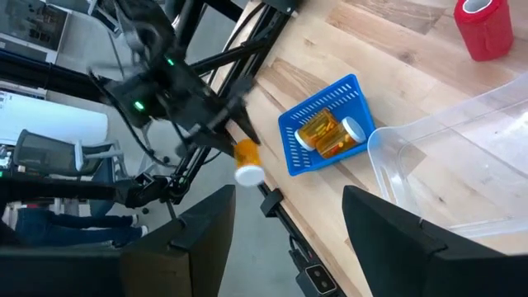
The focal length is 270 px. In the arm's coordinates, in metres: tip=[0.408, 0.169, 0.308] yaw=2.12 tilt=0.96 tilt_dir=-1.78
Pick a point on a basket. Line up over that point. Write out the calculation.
Basket: at (341, 98)
Spot straight below the gripper: (459, 208)
Gap right in the image ≈ -0.131 m
Gap up in the image ≈ 0.179 m
Image right, in the arm's axes = (cos(yaw), sin(yaw)) = (cos(2.12), sin(2.12)) = (-0.522, 0.853)
Image up, in the arm's axes = (-sin(yaw), cos(yaw)) = (-0.853, -0.522)
Move = gap right × image right + gap up × image up = -0.131 × (-0.522, 0.853) + 0.179 × (-0.853, -0.522) = (-0.084, -0.205) m
Target = tip + move = (0.408, 0.169) + (-0.084, -0.205) = (0.324, -0.036) m
Length of the move = √((-0.084)² + (-0.205)²) = 0.222 m
Lined up to begin with (within 0.02 m)? 0.222 ≥ 0.02, so no
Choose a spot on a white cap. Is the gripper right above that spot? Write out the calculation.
White cap: at (351, 124)
Spot straight below the gripper: (459, 208)
Gap right in the image ≈ -0.109 m
Gap up in the image ≈ 0.123 m
Image right, in the arm's axes = (cos(yaw), sin(yaw)) = (cos(2.12), sin(2.12)) = (-0.522, 0.853)
Image up, in the arm's axes = (-sin(yaw), cos(yaw)) = (-0.853, -0.522)
Move = gap right × image right + gap up × image up = -0.109 × (-0.522, 0.853) + 0.123 × (-0.853, -0.522) = (-0.048, -0.157) m
Target = tip + move = (0.408, 0.169) + (-0.048, -0.157) = (0.360, 0.012) m
Length of the move = √((-0.048)² + (-0.157)²) = 0.164 m
Lined up (within 0.02 m)? 0.164 ≥ 0.02, so no
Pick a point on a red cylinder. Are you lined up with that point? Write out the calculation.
Red cylinder: at (483, 20)
Spot straight below the gripper: (459, 208)
Gap right in the image ≈ 0.062 m
Gap up in the image ≈ 0.174 m
Image right, in the arm's axes = (cos(yaw), sin(yaw)) = (cos(2.12), sin(2.12)) = (-0.522, 0.853)
Image up, in the arm's axes = (-sin(yaw), cos(yaw)) = (-0.853, -0.522)
Move = gap right × image right + gap up × image up = 0.062 × (-0.522, 0.853) + 0.174 × (-0.853, -0.522) = (-0.181, -0.038) m
Target = tip + move = (0.408, 0.169) + (-0.181, -0.038) = (0.227, 0.131) m
Length of the move = √((-0.181)² + (-0.038)²) = 0.185 m
Lined up (within 0.02 m)? 0.185 ≥ 0.02, so no
